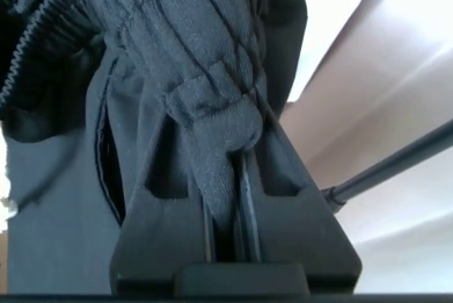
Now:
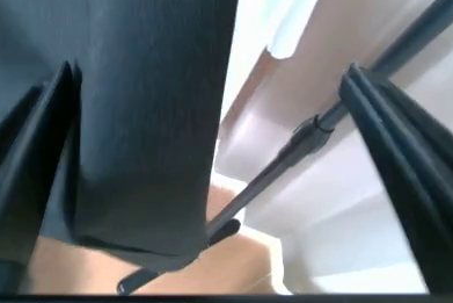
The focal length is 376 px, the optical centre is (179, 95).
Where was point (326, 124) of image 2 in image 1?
[340, 197]
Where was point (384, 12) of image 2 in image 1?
[381, 86]
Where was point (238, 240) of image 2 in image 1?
hidden
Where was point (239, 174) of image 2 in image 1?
hidden
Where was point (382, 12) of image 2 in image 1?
[380, 86]
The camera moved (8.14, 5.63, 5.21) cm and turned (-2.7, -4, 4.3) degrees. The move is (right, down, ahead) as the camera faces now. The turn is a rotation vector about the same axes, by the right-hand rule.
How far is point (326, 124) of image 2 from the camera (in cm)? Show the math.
In image 1: (340, 197)
Lens distortion: small
Corrected for the turn = (340, 197) rotated by (2.7, 4, -4.3) degrees = (377, 168)
Disparity in x = 377 - 326 = 51 px
Pixels from centre = 377 - 179 = 198 px
Depth = (focal length × move right - pixels from centre × move ahead) / disparity = (376 × 8.14 - 198 × 5.21) / 51 = (3060.64 - 1031.58) / 51 = 2029.06 / 51 = 39.8 cm
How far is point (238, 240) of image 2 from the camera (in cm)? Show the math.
In image 1: hidden, so can't triangulate
Depth by eye ≈ 112.6 cm
